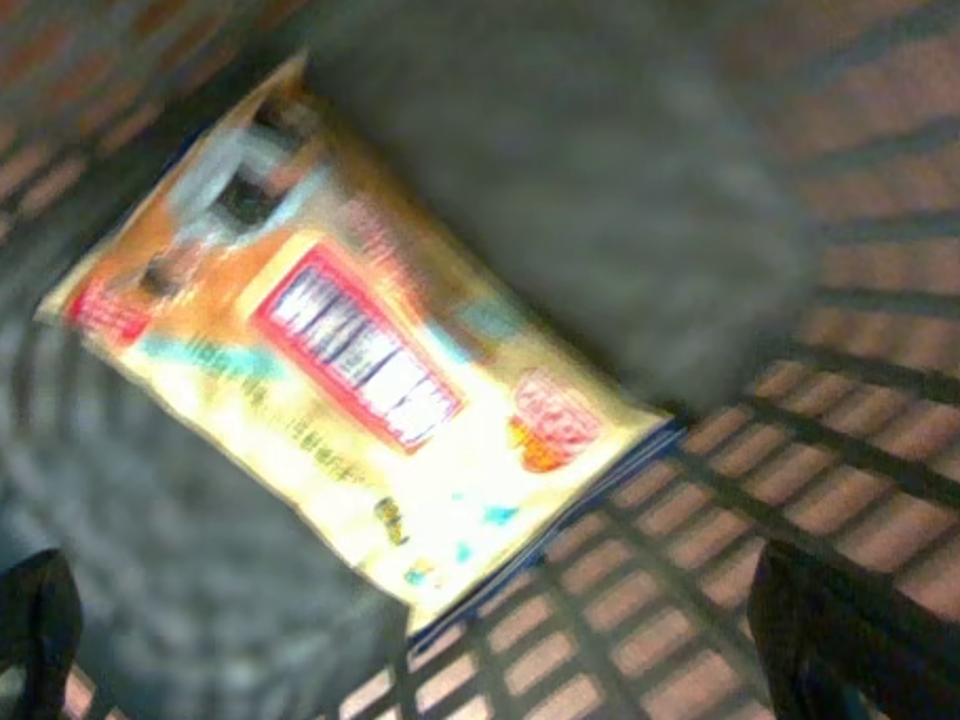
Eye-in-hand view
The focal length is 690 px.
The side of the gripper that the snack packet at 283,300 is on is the left.
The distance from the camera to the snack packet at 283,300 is 25.8 cm.
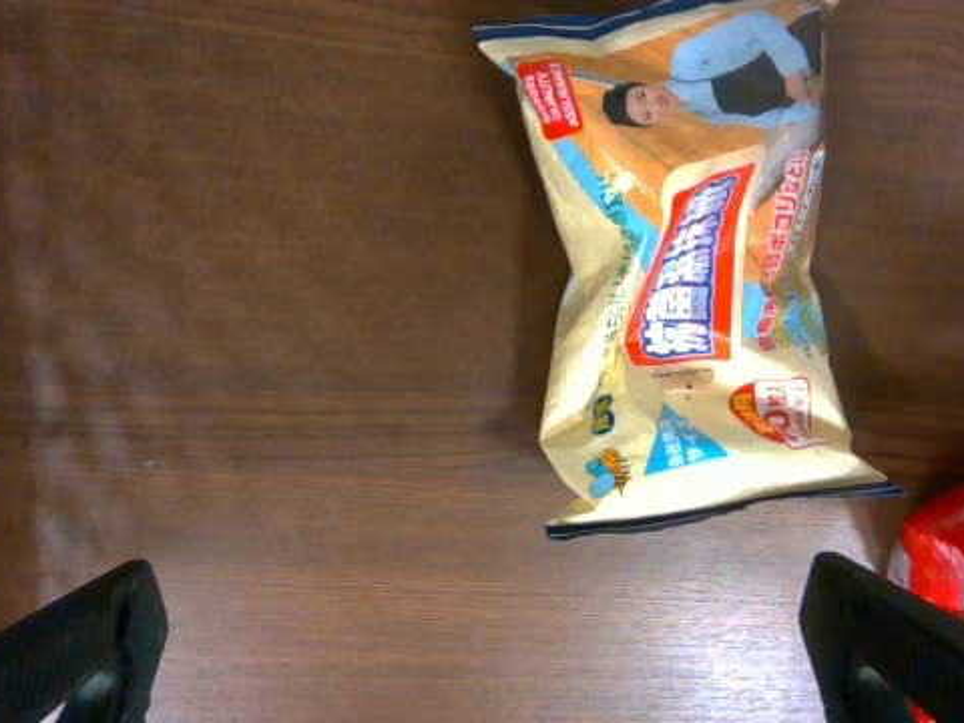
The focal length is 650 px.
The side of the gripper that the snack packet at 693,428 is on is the right.
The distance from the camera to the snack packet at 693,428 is 25.3 cm.
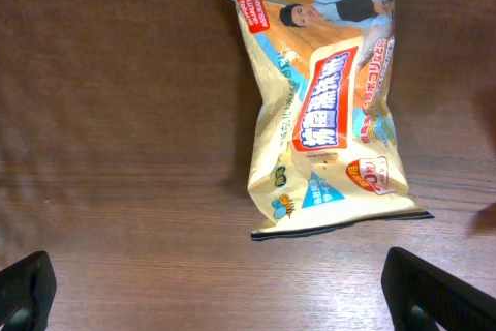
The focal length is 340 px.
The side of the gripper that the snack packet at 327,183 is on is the right.
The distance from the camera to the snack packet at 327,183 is 25.2 cm.
